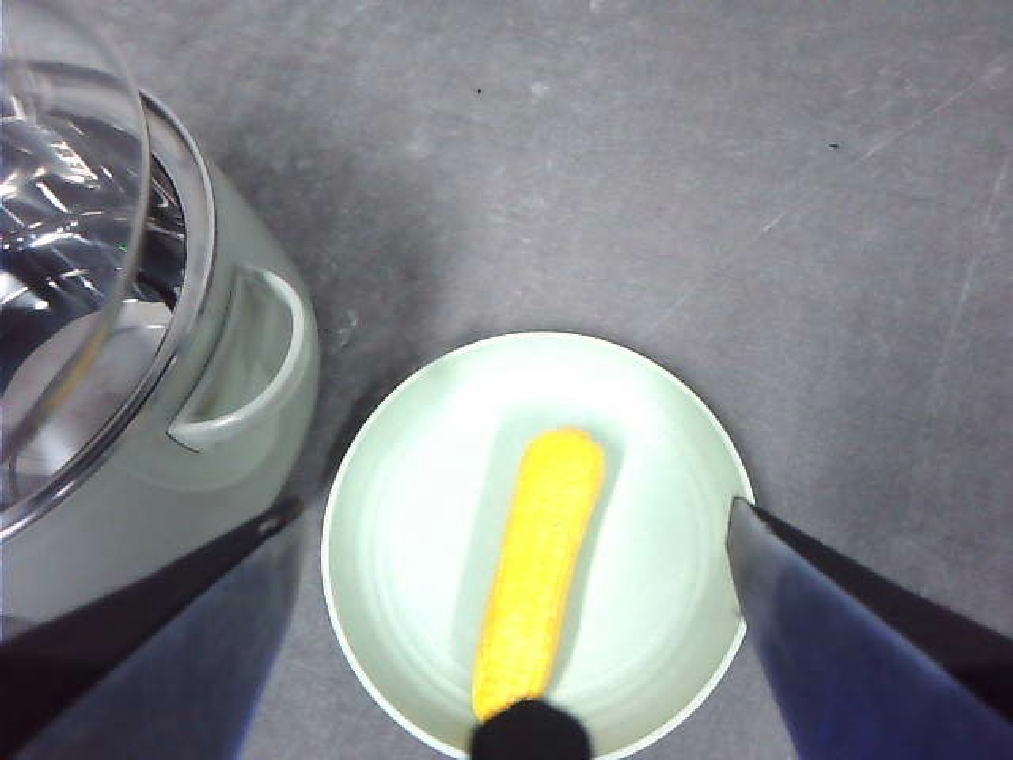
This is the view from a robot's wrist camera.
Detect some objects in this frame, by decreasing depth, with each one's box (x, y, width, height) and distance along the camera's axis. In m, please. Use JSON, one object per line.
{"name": "light green plate", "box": [321, 332, 431, 426], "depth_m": 0.359}
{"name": "clear glass lid", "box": [0, 0, 150, 473], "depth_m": 0.343}
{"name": "yellow corn cob", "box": [472, 428, 133, 292], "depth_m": 0.322}

